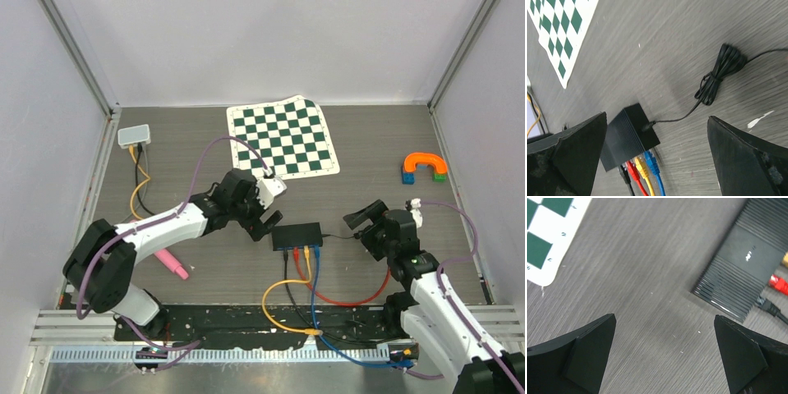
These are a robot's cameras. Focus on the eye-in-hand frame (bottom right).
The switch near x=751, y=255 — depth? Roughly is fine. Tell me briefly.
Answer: The switch near x=751, y=255 appears at a camera distance of 18 centimetres.
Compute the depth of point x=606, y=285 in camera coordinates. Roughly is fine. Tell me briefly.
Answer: Seen from the camera, point x=606, y=285 lies at a depth of 23 centimetres.
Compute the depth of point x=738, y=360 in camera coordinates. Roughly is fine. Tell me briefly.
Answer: The estimated depth of point x=738, y=360 from the camera is 10 centimetres.
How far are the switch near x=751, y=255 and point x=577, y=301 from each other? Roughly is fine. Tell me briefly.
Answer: The direct distance between the switch near x=751, y=255 and point x=577, y=301 works out to 22 centimetres.
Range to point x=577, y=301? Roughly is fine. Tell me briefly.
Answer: Point x=577, y=301 is at a depth of 24 centimetres.
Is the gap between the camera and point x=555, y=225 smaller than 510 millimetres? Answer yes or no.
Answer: Yes
